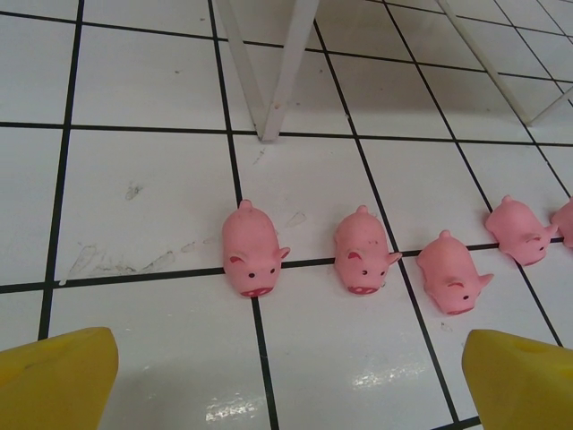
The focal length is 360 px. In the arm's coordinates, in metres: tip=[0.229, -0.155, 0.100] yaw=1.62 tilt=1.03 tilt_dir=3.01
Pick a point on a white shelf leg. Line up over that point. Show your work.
White shelf leg: pixel (287, 75)
Spot straight below the gripper: (233, 384)
Offset right in the image ≈ 0.010 m
Offset up in the image ≈ 0.155 m
Image right, in the arm's axes = (cos(yaw), sin(yaw)) = (cos(1.62), sin(1.62)) = (-0.049, 0.999)
Image up, in the arm's axes = (-sin(yaw), cos(yaw)) = (-0.999, -0.049)
Move = offset right · image right + offset up · image up = 0.010 · (-0.049, 0.999) + 0.155 · (-0.999, -0.049) = (-0.155, 0.002) m
Goal = tip + move = (0.229, -0.155) + (-0.155, 0.002) = (0.074, -0.153) m
Distance to move = √((-0.155)² + 0.002²) = 0.155 m
Lined up before moving (within 0.02 m)? 0.155 ≥ 0.02, so no
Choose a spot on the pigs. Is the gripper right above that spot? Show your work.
Pigs: pixel (252, 251)
Spot straight below the gripper: (233, 384)
Offset right in the image ≈ 0.002 m
Offset up in the image ≈ 0.059 m
Image right, in the arm's axes = (cos(yaw), sin(yaw)) = (cos(1.62), sin(1.62)) = (-0.049, 0.999)
Image up, in the arm's axes = (-sin(yaw), cos(yaw)) = (-0.999, -0.049)
Move = offset right · image right + offset up · image up = 0.002 · (-0.049, 0.999) + 0.059 · (-0.999, -0.049) = (-0.059, -0.001) m
Goal = tip + move = (0.229, -0.155) + (-0.059, -0.001) = (0.170, -0.156) m
Distance to move = √((-0.059)² + (-0.001)²) = 0.059 m
Lined up (within 0.02 m)? 0.059 ≥ 0.02, so no
